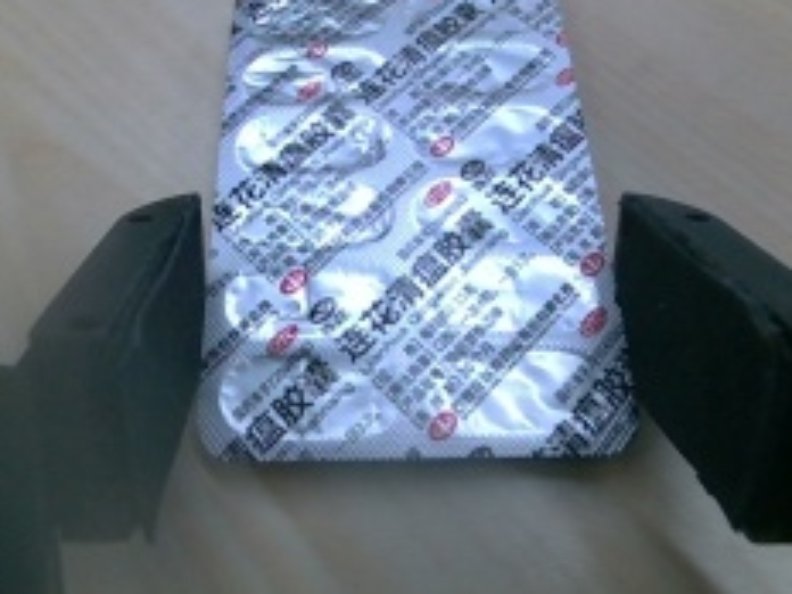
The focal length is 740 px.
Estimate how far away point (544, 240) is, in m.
0.095
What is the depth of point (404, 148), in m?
0.100
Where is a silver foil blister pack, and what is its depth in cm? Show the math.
Pixel: (411, 322)
Endpoints: (213, 216), (599, 210)
Span in the image = √((599 − 213)² + (216 − 210)²) = 386 px
Real span ≈ 5.1 cm
Depth = focal length × real span / span in the image = 740 × 5.1 / 386 = 9.8 cm
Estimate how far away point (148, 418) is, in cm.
7.3
